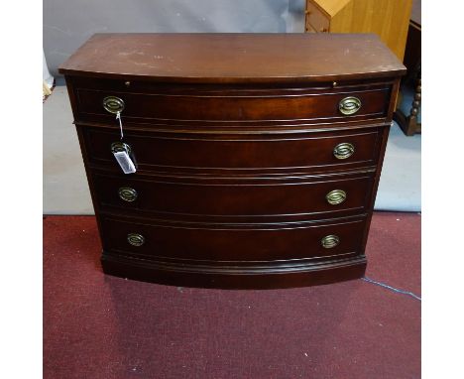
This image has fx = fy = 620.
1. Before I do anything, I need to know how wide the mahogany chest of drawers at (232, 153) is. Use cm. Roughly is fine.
My estimate is 94 cm.
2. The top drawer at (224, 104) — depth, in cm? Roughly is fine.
Maybe 181 cm.
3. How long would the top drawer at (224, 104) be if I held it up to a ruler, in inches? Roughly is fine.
It measures roughly 36 in.
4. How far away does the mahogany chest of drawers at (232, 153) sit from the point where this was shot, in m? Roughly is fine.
I'd say 1.90 m.
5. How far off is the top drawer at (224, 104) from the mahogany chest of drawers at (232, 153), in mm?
Roughly 163 mm in a straight line.
